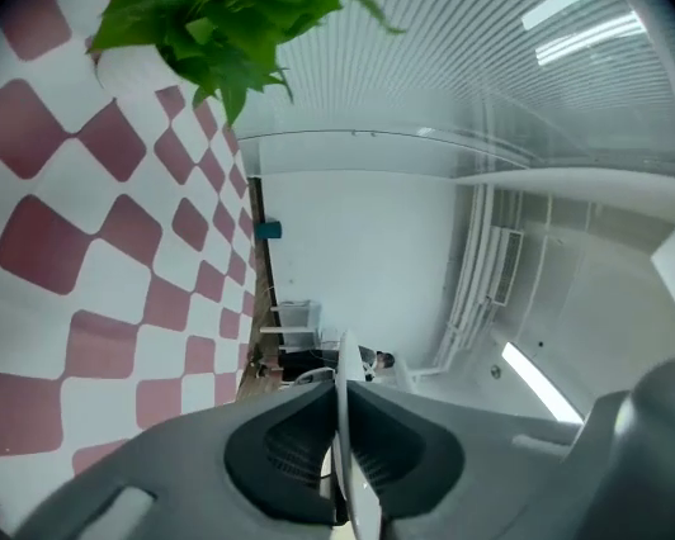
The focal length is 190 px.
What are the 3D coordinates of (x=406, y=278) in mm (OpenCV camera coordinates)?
(985, 107, 2637)

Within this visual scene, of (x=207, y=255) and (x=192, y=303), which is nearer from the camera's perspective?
(x=192, y=303)

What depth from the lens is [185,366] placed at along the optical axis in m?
0.224

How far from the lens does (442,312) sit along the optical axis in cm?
285.3

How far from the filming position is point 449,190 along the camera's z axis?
2.266 meters

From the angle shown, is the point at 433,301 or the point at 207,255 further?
the point at 433,301

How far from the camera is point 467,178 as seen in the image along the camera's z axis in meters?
1.754

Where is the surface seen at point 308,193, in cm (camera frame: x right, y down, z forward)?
(-33.8, -91.8, 222.2)

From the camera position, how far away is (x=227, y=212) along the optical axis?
0.402 meters

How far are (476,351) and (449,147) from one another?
2.841 metres

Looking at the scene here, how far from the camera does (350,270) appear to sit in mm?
2565

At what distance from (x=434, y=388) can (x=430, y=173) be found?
10.553ft

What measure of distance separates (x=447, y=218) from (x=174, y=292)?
9.402ft

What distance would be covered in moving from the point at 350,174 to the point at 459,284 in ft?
6.752

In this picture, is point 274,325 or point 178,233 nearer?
point 178,233

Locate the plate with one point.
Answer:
[353,487]

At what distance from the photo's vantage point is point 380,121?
0.792 m

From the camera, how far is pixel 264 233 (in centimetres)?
222.4
